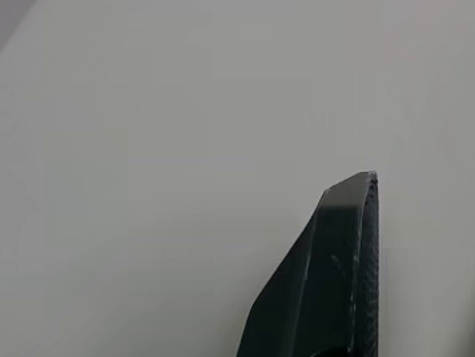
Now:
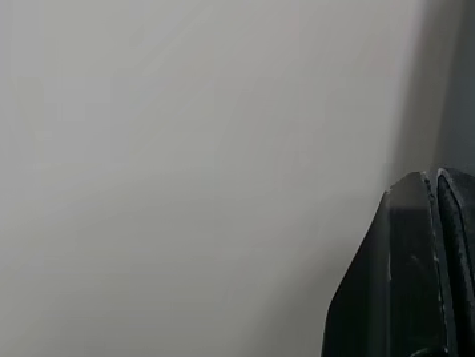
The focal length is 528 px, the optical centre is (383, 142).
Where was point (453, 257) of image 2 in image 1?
on the gripper
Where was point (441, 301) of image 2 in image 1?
on the gripper
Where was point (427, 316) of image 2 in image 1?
on the gripper
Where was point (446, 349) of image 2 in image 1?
on the gripper
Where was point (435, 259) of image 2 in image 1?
on the gripper
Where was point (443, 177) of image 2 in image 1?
on the gripper
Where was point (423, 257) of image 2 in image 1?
on the gripper
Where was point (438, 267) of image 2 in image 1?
on the gripper
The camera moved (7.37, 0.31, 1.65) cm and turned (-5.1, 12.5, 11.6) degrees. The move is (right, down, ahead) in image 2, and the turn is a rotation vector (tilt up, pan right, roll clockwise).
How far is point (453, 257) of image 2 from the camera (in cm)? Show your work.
Match in image 1: it moves with the camera, so can't triangulate
Estimated depth ~ 7.0 cm
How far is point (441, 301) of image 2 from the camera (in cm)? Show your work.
Match in image 1: it moves with the camera, so can't triangulate
Estimated depth ~ 6.2 cm
